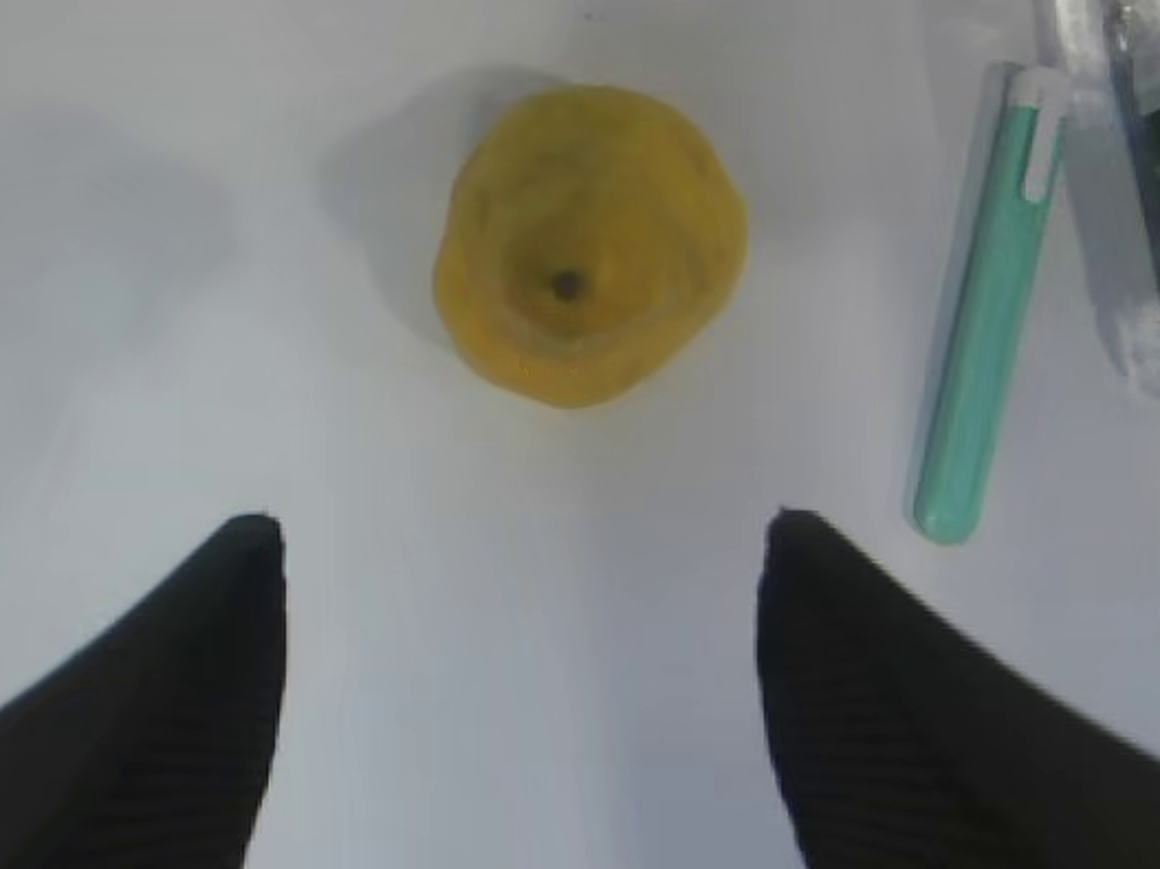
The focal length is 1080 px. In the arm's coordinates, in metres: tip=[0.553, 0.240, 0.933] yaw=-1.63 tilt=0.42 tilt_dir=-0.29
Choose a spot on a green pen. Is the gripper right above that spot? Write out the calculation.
Green pen: pixel (1013, 214)
Going straight down, the gripper lands at: (450, 462)
Gap right in the picture ≈ 0.146 m
Gap up in the picture ≈ 0.067 m
Picture right, in the arm's axes = (cos(yaw), sin(yaw)) = (cos(-1.63), sin(-1.63)) = (-0.059, -0.998)
Picture up, in the arm's axes = (-sin(yaw), cos(yaw)) = (0.998, -0.059)
Move = gap right * picture right + gap up * picture up = 0.146 * (-0.059, -0.998) + 0.067 * (0.998, -0.059) = (0.058, -0.150) m
Target = tip + move = (0.553, 0.240) + (0.058, -0.150) = (0.611, 0.090) m
Length of the move = sqrt(0.058^2 + (-0.150)^2) = 0.161 m
Lined up (within 0.02 m)? 0.161 >= 0.02, so no
